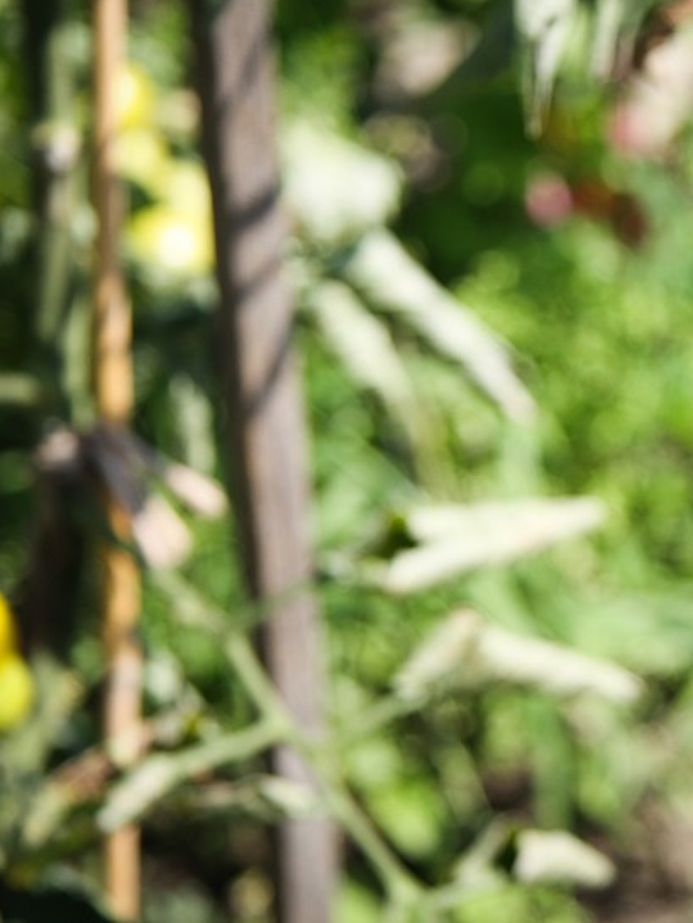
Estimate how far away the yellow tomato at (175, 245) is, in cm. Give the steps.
Edges: (126, 240), (212, 240)
Real span ≈ 2.0 cm
Apparent span = 212 - 126 = 86 px
Focal length ≈ 3570 px
Depth = focal length · real span / apparent span = 3570 · 2.0 / 86 = 83.0 cm
